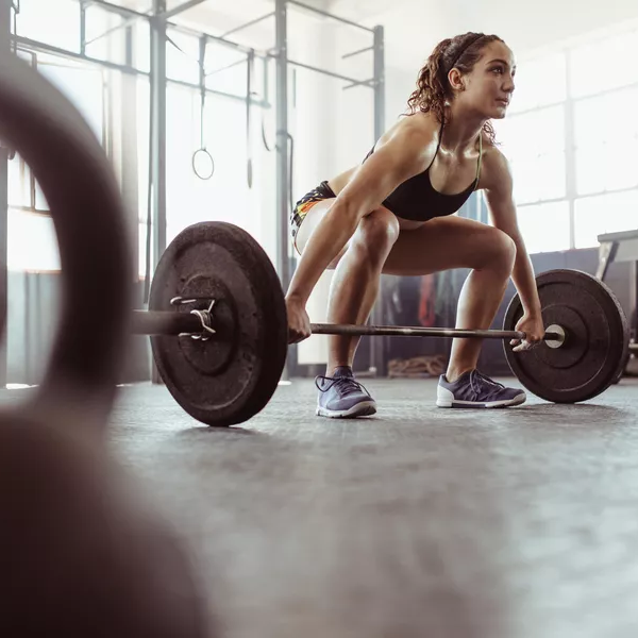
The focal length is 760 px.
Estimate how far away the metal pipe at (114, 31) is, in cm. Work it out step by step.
Endpoints: (85, 41), (145, 20)
Actual size ≈ 34.6 cm
Size in pixels = sqrt((145 - 85)^2 + (41 - 20)^2) = 64 px
Depth = focal length * actual size / size in pixels = 760 * 34.6 / 64 = 410.9 cm
